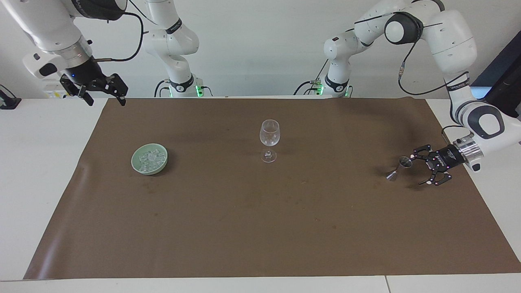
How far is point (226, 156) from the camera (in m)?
1.044
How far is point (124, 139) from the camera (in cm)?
108.5
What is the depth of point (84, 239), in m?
0.838
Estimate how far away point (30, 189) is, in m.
0.937
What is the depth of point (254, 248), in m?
0.834
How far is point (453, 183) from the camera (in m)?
0.994
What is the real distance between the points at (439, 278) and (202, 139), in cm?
98.6
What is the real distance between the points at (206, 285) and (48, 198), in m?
0.672
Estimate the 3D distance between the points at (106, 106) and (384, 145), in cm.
129.5
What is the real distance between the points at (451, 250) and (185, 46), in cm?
127.7
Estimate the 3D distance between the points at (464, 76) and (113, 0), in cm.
107.1
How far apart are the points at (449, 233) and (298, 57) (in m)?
1.366
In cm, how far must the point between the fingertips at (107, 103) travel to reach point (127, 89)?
9.8
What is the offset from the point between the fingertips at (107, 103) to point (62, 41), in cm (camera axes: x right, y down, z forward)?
3.6, -9.0, -21.0
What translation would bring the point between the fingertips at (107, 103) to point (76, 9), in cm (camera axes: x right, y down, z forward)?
5.6, -16.1, -19.9
